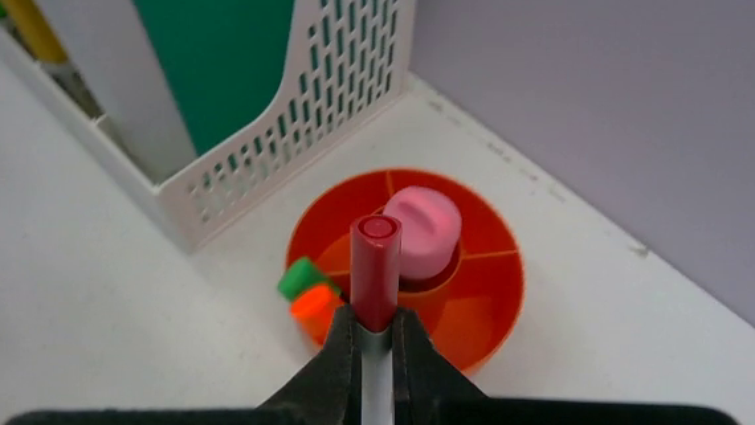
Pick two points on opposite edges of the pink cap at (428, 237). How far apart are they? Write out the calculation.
Real size ≈ 4.9 cm
Edges: (415, 186), (438, 274)
Apparent size = sqrt((438 - 415)^2 + (274 - 186)^2) = 91 px
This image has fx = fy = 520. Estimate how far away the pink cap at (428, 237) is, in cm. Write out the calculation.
Distance = focal length * real size / apparent size = 520 * 4.9 / 91 = 28.0 cm
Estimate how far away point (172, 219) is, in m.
0.376
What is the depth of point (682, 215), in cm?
39.8
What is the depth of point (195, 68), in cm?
35.1
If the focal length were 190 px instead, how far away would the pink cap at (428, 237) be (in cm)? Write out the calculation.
Distance = focal length * real size / apparent size = 190 * 4.9 / 91 = 10.2 cm
